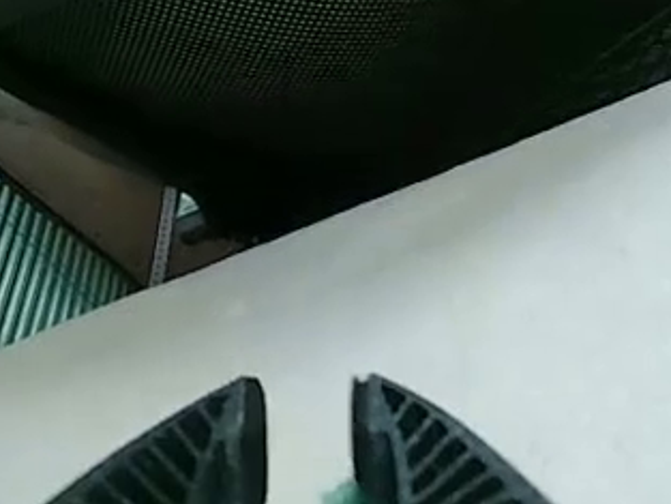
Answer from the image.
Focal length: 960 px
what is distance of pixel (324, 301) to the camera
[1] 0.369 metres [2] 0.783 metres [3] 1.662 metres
[1]
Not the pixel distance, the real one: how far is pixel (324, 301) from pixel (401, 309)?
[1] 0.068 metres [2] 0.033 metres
[2]
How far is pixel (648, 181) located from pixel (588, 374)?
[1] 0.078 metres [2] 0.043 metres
[1]
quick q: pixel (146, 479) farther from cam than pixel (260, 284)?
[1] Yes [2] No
[2]
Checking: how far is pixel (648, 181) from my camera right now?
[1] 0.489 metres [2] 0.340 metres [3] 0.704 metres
[2]
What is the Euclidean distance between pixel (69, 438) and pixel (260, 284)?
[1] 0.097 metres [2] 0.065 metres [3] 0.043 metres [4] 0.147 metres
[1]
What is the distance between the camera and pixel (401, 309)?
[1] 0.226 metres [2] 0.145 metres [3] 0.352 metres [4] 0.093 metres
[3]
